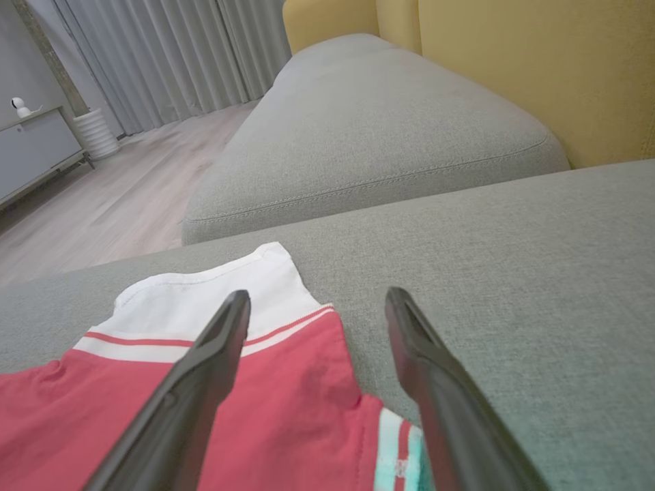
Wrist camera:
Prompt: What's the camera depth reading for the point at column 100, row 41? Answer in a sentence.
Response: The camera sees the point at column 100, row 41 at a depth of 302.8 cm.

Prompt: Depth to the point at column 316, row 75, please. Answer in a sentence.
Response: The camera sees the point at column 316, row 75 at a depth of 105.8 cm.

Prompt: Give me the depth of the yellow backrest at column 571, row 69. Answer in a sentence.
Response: From where the picture was taken, the yellow backrest at column 571, row 69 is about 44.9 cm away.

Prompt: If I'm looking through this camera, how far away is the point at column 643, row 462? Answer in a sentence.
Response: The depth at the point at column 643, row 462 is 10.4 cm.

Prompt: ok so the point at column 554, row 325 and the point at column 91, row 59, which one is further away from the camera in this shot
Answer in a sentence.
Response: Measured from the camera, the farther of the point at column 554, row 325 and the point at column 91, row 59 is the point at column 91, row 59.

